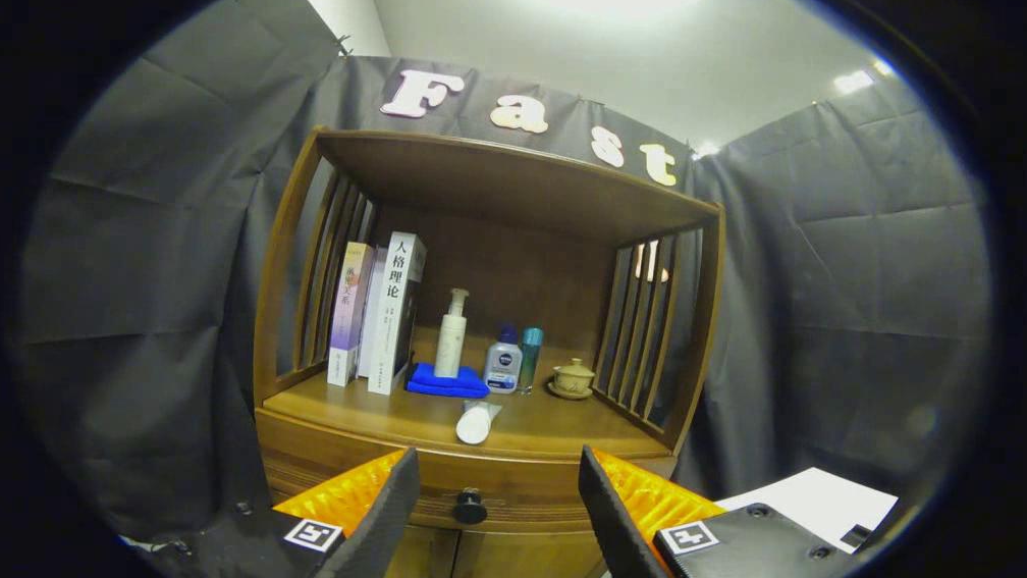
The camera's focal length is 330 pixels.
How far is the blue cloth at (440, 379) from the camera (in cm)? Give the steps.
Physical size ≈ 12.3 cm
Opposite edges: (411, 377), (485, 384)
Size in pixels = sqrt((485 - 411)^2 + (384 - 377)^2) = 74 px
Distance = focal length * physical size / size in pixels = 330 * 12.3 / 74 = 54.9 cm
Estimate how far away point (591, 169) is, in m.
0.367
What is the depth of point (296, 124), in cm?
81.3
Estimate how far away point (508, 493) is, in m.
0.342
